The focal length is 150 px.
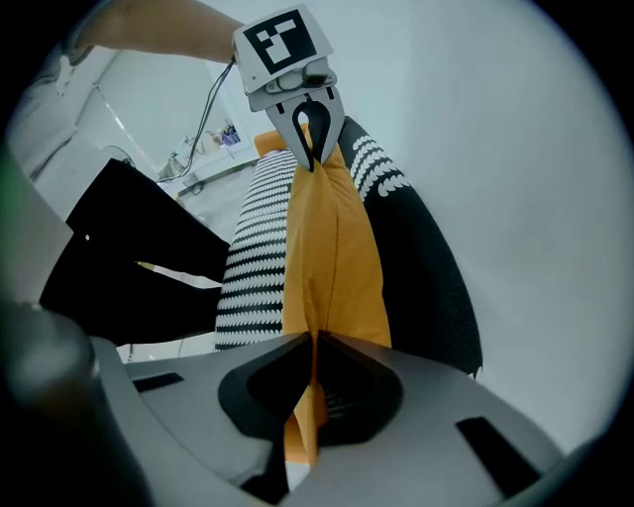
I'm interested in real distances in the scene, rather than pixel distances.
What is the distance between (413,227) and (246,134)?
6.980ft

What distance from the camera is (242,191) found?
1.581 m

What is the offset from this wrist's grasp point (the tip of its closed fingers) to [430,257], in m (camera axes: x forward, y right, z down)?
(0.122, 0.211, -0.050)

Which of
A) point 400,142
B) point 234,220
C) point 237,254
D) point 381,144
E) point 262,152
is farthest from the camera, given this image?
point 234,220

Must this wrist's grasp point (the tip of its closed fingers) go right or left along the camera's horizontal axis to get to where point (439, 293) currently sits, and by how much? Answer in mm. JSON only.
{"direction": "right", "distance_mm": 212}

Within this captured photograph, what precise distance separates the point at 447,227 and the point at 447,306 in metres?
0.138

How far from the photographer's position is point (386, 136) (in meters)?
0.345

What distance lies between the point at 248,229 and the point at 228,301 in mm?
342

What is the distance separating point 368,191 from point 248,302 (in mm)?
533

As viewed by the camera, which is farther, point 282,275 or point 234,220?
point 234,220

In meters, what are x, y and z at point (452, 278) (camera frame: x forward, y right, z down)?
(0.194, 0.224, 0.037)

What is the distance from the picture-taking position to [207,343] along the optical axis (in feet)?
2.786

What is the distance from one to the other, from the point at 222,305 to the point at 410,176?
29.11 inches

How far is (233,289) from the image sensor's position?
1.772 ft

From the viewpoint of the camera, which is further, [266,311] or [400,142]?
[266,311]

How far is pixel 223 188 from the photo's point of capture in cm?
171.6

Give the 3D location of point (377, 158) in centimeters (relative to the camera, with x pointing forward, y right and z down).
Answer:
(35.6, 17.3, -27.0)

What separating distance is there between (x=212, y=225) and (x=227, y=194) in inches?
19.16

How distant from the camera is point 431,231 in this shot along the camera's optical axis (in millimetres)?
238

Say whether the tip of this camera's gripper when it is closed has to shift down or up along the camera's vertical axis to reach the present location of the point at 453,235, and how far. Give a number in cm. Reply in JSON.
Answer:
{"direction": "up", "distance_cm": 8.9}

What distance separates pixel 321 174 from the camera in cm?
17.9

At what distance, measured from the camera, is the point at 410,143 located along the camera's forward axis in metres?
0.257

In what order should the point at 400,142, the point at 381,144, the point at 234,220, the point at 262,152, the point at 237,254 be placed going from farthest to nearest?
the point at 234,220, the point at 262,152, the point at 237,254, the point at 381,144, the point at 400,142

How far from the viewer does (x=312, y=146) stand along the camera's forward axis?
0.656 ft

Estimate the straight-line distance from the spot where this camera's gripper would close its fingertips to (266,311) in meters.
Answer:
0.427

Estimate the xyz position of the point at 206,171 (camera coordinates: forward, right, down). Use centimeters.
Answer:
(173.7, -159.7, -123.9)
